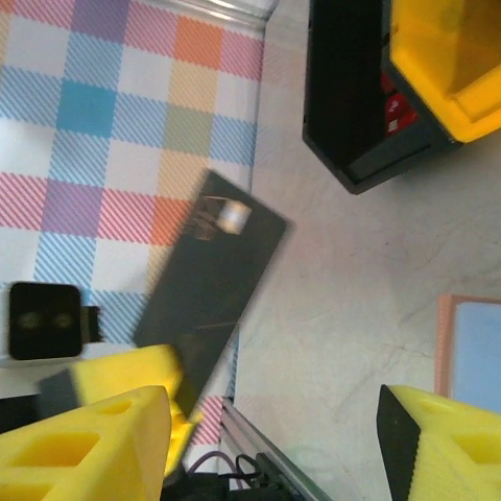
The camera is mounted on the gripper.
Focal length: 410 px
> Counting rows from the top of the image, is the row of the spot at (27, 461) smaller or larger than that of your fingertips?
The row number is larger for the spot at (27, 461).
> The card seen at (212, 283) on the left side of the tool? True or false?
True.
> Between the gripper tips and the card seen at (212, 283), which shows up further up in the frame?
The card seen at (212, 283) is further up in the frame.
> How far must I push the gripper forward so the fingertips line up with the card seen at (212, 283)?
The card seen at (212, 283) is 6.4 cm ahead.
